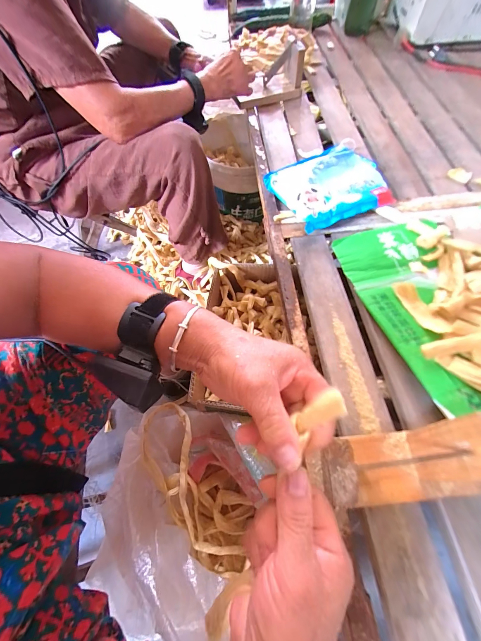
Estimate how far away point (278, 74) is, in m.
0.57
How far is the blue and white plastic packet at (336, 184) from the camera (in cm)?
47.8
